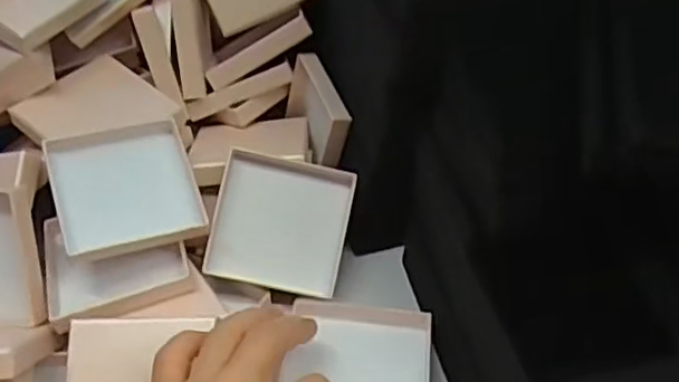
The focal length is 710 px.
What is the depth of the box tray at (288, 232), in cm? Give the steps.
Edges: (214, 209), (345, 237)
Physical span ≈ 7.8 cm
Span in pixels = √((345 - 214)² + (237 - 209)²) = 134 px
Distance = focal length × physical span / span in pixels = 710 × 7.8 / 134 = 41.3 cm
